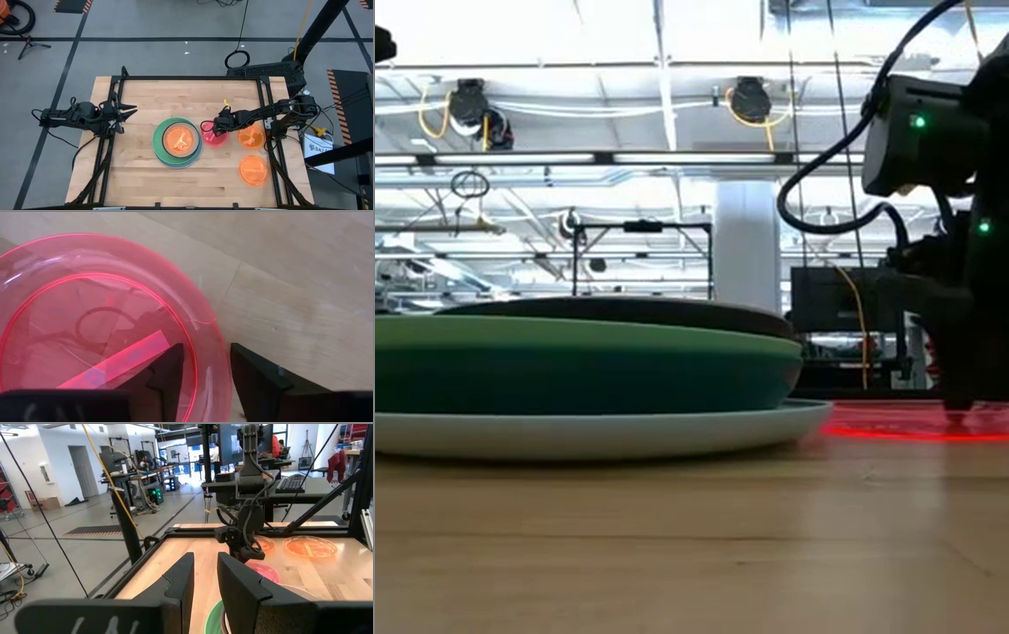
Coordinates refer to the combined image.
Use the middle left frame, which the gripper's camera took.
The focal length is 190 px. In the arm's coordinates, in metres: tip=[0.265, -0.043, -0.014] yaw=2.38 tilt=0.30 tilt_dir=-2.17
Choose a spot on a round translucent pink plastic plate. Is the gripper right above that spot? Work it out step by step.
Round translucent pink plastic plate: pixel (87, 323)
Going straight down, the gripper lands at: (205, 350)
Error right in the image ≈ -0.066 m
Error up in the image ≈ 0.016 m
Image right, in the arm's axes = (cos(yaw), sin(yaw)) = (cos(2.38), sin(2.38)) = (-0.724, 0.690)
Image up, in the arm's axes = (-sin(yaw), cos(yaw)) = (-0.690, -0.724)
Move = error right · image right + error up · image up = -0.066 · (-0.724, 0.690) + 0.016 · (-0.690, -0.724) = (0.037, -0.057) m
New position = tip + move = (0.265, -0.043) + (0.037, -0.057) = (0.302, -0.100) m
Distance to move = √(0.037² + (-0.057)²) = 0.068 m
Lined up (within 0.02 m)? 0.068 ≥ 0.02, so no
